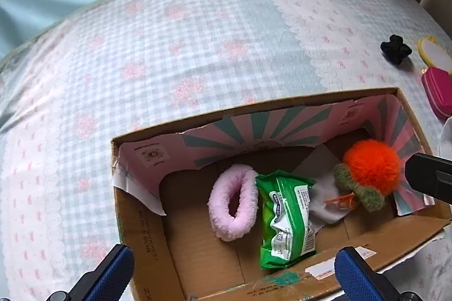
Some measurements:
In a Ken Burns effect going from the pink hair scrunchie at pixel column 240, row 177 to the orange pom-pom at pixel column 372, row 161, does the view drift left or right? right
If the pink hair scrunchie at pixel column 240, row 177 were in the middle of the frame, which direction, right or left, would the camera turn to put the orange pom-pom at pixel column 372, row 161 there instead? right
